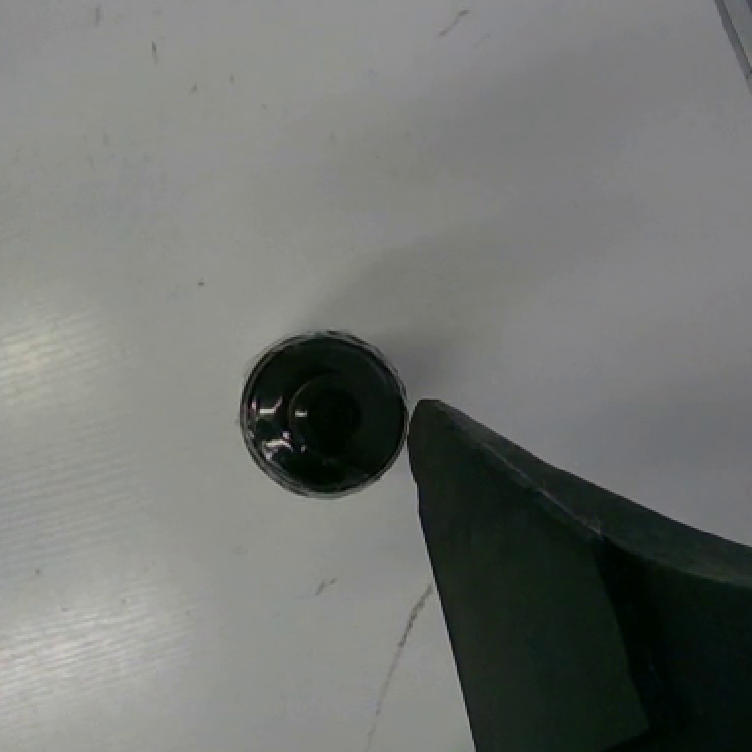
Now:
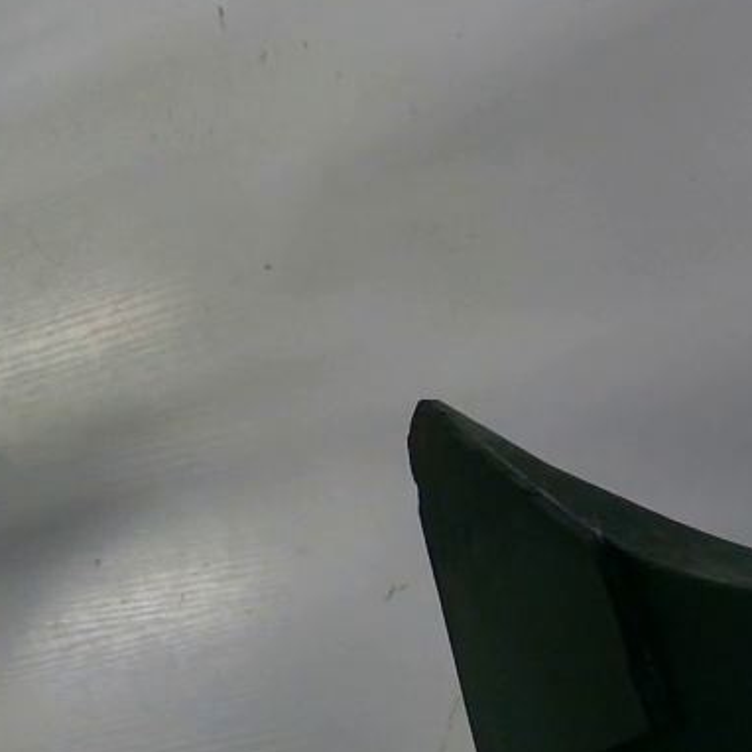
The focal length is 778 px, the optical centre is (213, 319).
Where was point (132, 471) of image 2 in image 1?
[73, 481]
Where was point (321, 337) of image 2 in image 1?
[252, 349]
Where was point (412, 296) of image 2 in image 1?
[334, 309]
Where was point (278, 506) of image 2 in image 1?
[213, 510]
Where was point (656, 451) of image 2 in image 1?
[553, 446]
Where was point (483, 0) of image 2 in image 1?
[392, 43]
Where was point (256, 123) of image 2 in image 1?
[189, 150]
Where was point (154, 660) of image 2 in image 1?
[95, 665]
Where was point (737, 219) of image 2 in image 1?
[614, 238]
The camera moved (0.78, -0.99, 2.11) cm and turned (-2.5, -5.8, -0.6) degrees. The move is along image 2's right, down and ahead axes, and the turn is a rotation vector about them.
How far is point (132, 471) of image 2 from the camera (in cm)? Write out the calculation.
In image 1: (73, 481)
Lens distortion: small
Corrected for the turn = (73, 481) rotated by (2.5, 5.8, 0.6) degrees = (152, 443)
Disparity in y = 443 - 471 = -28 px
Pixels from centre = 443 - 319 = 124 px
Depth = (focal length * move down - pixels from centre * move ahead) / disparity = (778 * (-0.99) - 124 * 2.11) / (-28) = (-770.22 - 261.64) / (-28) = -1031.86 / (-28) = 36.9 cm
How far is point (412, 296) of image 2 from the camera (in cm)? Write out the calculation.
In image 1: (334, 309)
Lens distortion: small
Corrected for the turn = (334, 309) rotated by (2.5, 5.8, 0.6) degrees = (417, 276)
Disparity in y = 276 - 296 = -20 px
Pixels from centre = 276 - 319 = -43 px
Depth = (focal length * move down - pixels from centre * move ahead) / disparity = (778 * (-0.99) - (-43) * 2.11) / (-20) = (-770.22 - (-90.73)) / (-20) = -679.49 / (-20) = 34.0 cm
